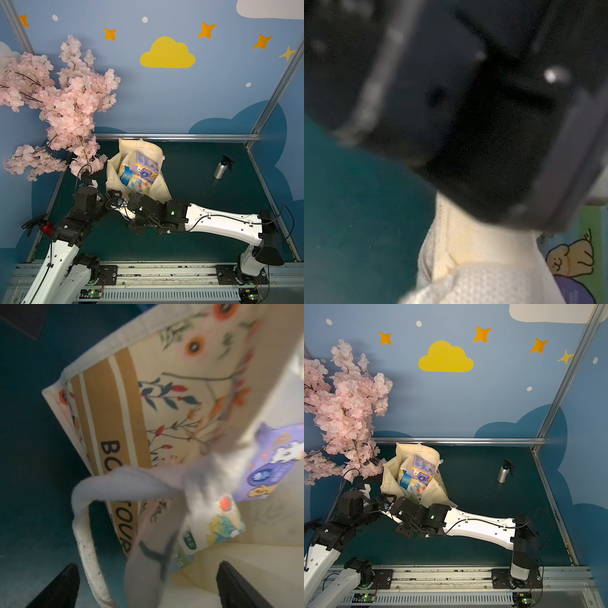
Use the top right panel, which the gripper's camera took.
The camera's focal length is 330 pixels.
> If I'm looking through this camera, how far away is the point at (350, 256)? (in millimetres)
That's 280 millimetres.
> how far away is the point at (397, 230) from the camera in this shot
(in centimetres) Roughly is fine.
It's roughly 30 centimetres from the lens.
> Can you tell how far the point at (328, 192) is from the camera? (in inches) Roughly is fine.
The point at (328, 192) sits about 12 inches away.
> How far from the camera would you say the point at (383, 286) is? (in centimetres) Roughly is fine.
Estimated at 28 centimetres.
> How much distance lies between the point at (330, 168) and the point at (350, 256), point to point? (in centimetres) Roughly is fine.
Close to 8 centimetres.
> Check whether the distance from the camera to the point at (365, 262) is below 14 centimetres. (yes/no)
no
